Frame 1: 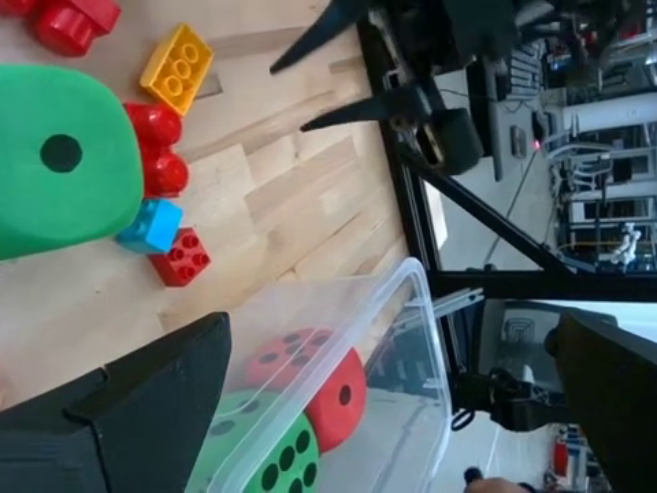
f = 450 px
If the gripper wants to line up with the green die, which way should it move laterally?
Left.
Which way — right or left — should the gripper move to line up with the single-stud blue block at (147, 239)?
Left.
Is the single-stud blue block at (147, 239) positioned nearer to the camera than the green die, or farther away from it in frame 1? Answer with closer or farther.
Farther.
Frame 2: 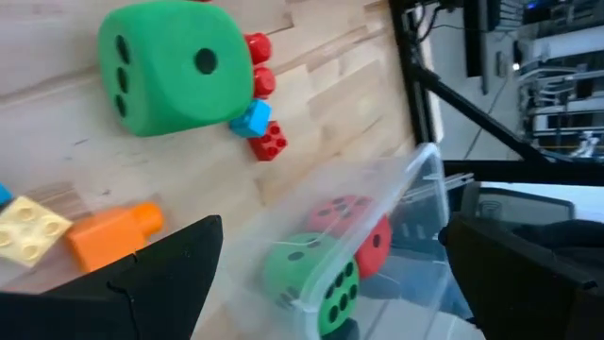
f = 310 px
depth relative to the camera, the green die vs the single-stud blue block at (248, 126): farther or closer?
Closer.
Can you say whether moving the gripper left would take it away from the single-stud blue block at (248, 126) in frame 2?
No.
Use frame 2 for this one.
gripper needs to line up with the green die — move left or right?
Left.
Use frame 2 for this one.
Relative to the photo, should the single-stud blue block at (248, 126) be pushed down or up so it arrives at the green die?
Up.
